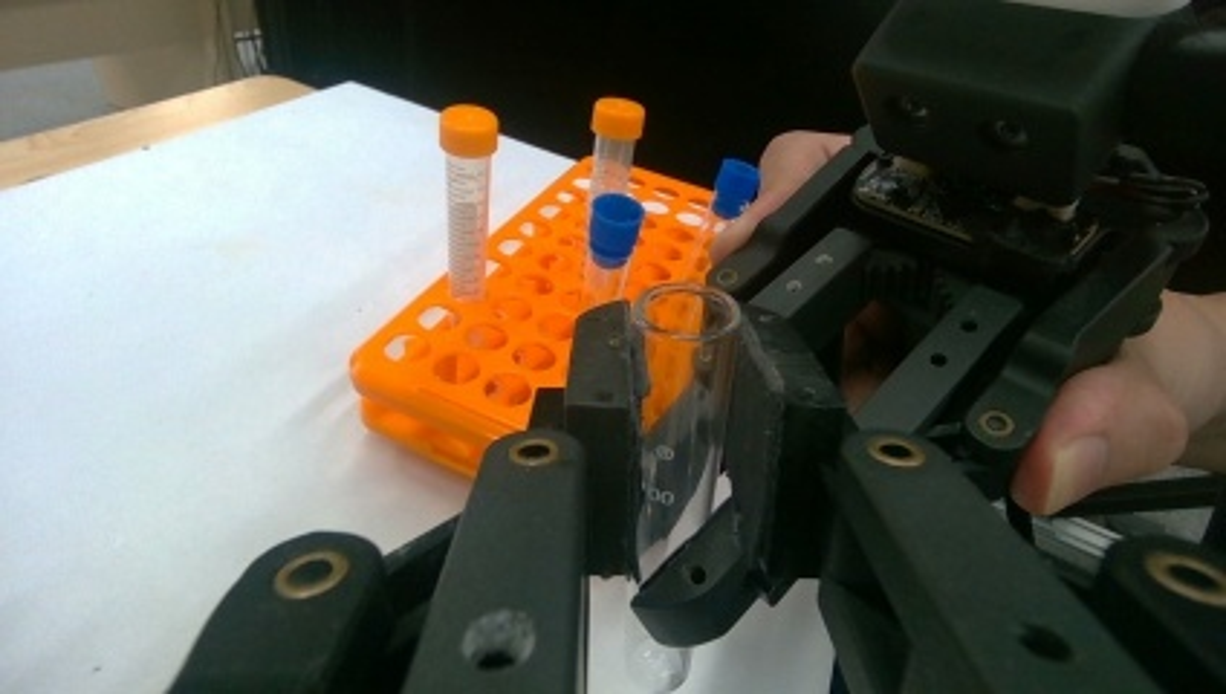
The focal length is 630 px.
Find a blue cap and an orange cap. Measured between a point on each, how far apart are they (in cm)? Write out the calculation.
Blue cap: at (614, 224), depth ≈ 18.8 cm
Orange cap: at (469, 122), depth ≈ 22.3 cm
Offset across the image ≈ 6.7 cm
Depth offset = 22.3 - 18.8 = 3.5 cm
Straight-line distance = sqrt(offset across the image^2 + depth offset^2) = sqrt(6.7^2 + 3.5^2) = 7.6 cm
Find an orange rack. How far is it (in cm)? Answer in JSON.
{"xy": [449, 368], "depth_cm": 25.0}
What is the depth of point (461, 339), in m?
0.256
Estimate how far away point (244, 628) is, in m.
0.052
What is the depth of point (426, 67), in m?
1.291
